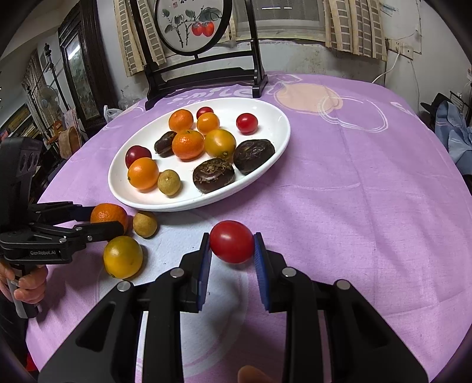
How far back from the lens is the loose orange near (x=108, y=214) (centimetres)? 15.1 cm
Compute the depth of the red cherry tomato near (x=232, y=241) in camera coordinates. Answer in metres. 0.107 m
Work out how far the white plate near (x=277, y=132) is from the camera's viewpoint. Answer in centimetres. 22.0 cm
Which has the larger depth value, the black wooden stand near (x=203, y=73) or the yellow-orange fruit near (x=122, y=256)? the black wooden stand
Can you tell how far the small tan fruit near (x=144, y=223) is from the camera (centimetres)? 15.8 cm
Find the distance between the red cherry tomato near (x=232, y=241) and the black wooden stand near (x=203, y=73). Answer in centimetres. 50.0 cm
